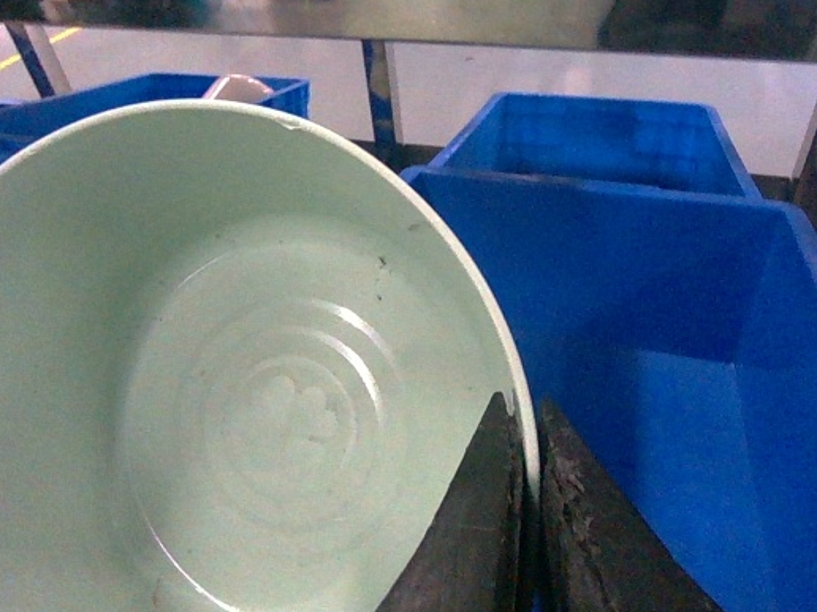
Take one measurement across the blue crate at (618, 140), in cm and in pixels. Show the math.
Real size ≈ 31.9 cm
Endpoints: (466, 128), (736, 151)
Apparent size = √((736 − 466)² + (151 − 128)²) = 271 px
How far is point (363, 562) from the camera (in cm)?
13.0
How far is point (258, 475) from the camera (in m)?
0.14
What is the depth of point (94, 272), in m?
0.13
